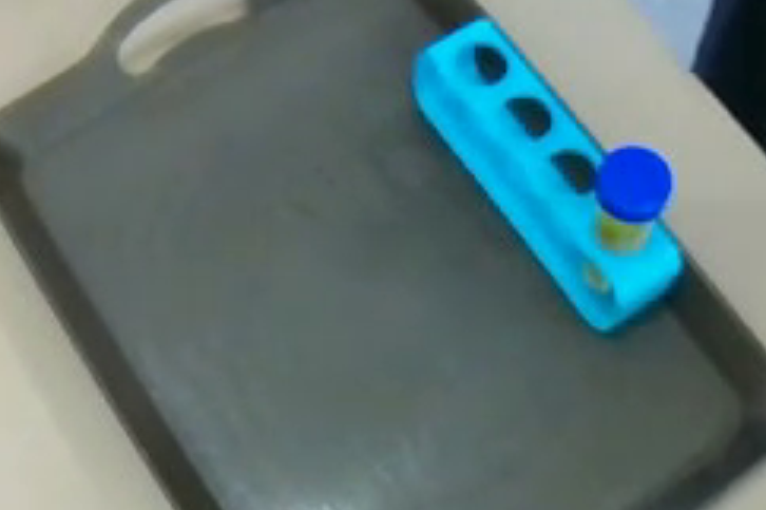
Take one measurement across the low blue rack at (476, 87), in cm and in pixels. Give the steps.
Real size ≈ 17.4 cm
Edges: (439, 42), (651, 306)
Size in pixels = √((651 - 439)² + (306 - 42)²) = 339 px
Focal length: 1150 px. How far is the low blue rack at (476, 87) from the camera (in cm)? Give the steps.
Distance from the camera = focal length · real size / size in pixels = 1150 · 17.4 / 339 = 59.0 cm
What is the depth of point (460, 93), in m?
0.58
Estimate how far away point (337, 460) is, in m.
0.57
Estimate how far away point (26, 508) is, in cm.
55.9
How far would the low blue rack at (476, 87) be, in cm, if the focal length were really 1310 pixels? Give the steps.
Distance from the camera = focal length · real size / size in pixels = 1310 · 17.4 / 339 = 67.2 cm
